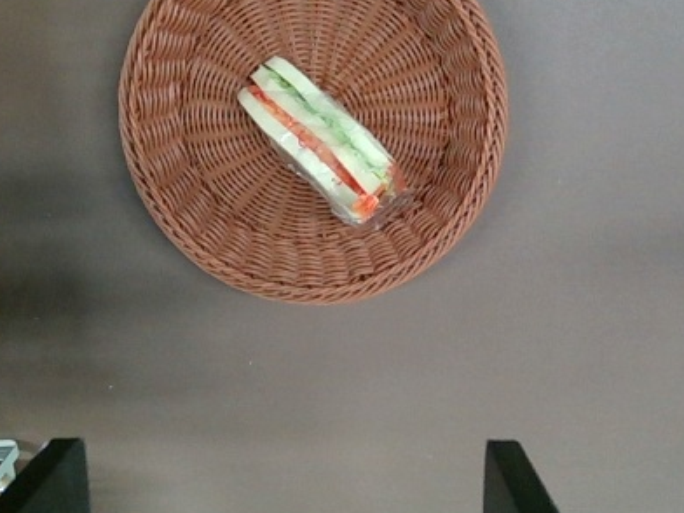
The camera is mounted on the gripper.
Guess how far the sandwich @ (320, 138) is from the lens. Tell me briefly.
Answer:
Its depth is about 0.481 m.
up/down in my cam frame to face the sandwich @ (320, 138)
Tell me briefly.
Answer:
The answer is up.
